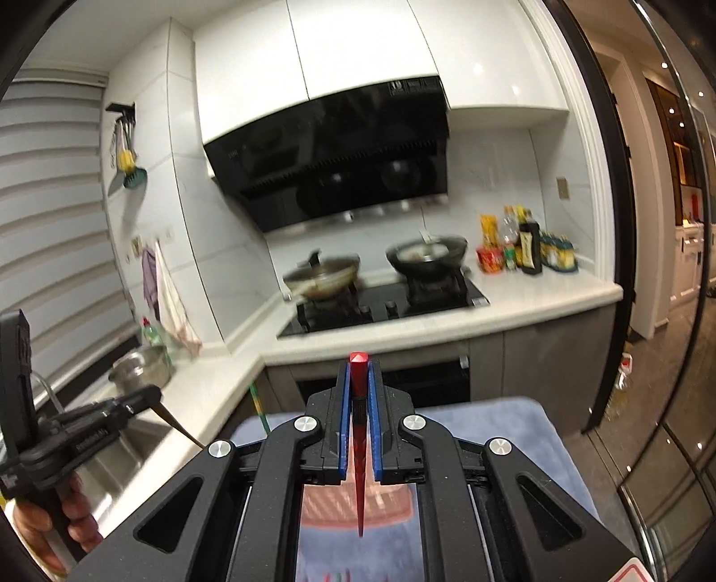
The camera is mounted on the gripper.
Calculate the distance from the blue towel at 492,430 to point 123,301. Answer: The distance of the blue towel at 492,430 from point 123,301 is about 137.6 centimetres.
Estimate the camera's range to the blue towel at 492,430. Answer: The estimated depth of the blue towel at 492,430 from the camera is 44.4 centimetres.
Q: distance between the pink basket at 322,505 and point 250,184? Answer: The straight-line distance between the pink basket at 322,505 and point 250,184 is 106.5 centimetres.
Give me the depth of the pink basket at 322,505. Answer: The camera sees the pink basket at 322,505 at a depth of 30.6 centimetres.
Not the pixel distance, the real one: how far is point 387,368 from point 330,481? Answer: The distance from point 387,368 to point 330,481 is 83.1 centimetres.
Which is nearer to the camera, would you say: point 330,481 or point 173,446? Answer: Comparing point 330,481 with point 173,446, the nearer to the camera is point 330,481.
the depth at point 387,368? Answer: The range from the camera to point 387,368 is 87.2 centimetres.
